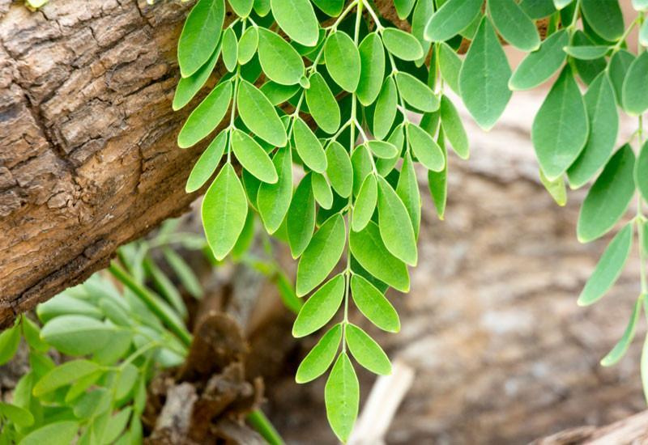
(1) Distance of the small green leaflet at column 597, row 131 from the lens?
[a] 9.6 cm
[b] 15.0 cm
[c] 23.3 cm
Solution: [c]
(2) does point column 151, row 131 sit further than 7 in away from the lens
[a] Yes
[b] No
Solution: [a]
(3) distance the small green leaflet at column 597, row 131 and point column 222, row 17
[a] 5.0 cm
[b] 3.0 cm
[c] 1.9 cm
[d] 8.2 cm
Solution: [d]
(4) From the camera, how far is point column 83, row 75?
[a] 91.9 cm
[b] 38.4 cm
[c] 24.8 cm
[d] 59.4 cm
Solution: [c]
